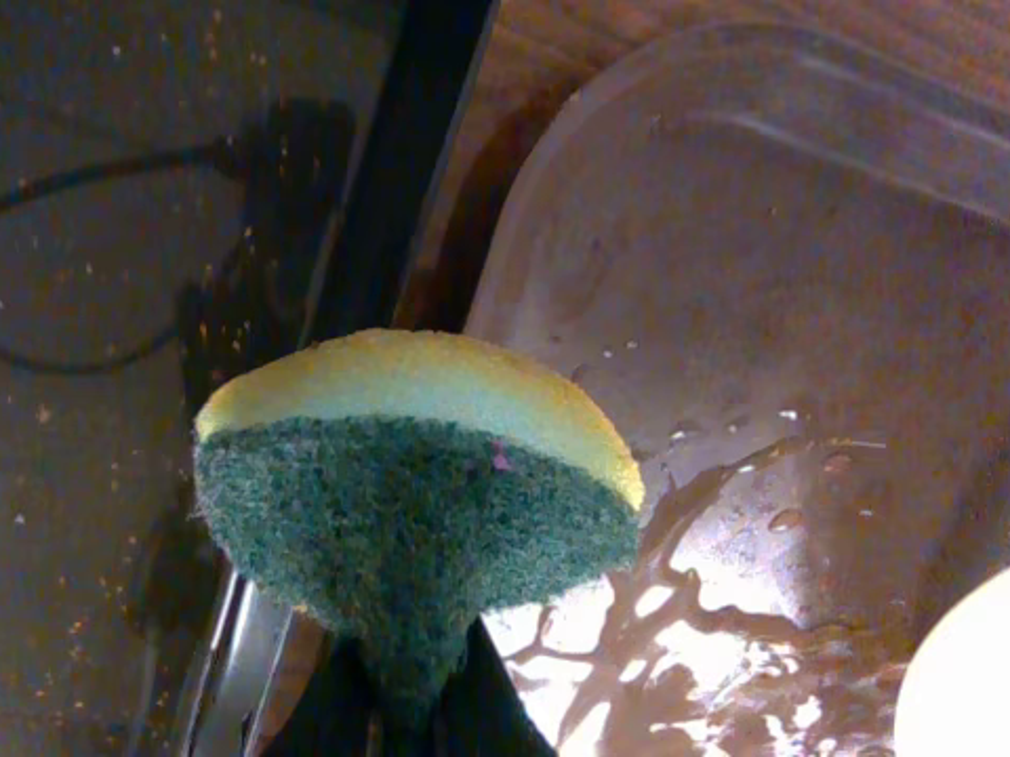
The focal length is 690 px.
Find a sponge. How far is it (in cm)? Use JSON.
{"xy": [421, 486], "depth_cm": 7.5}
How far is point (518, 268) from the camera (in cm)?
14.1
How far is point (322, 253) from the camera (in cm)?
13.4
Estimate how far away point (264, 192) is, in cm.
12.9
